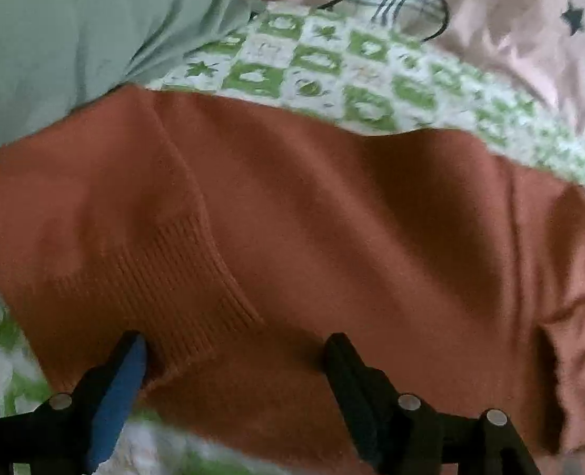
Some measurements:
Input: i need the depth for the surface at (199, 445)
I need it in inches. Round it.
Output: about 4 in
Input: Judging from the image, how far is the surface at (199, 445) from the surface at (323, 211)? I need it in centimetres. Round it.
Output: about 11 cm
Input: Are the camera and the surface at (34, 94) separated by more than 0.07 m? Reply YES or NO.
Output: YES
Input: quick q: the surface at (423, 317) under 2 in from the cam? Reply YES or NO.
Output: NO
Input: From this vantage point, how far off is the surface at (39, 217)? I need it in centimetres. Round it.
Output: about 10 cm
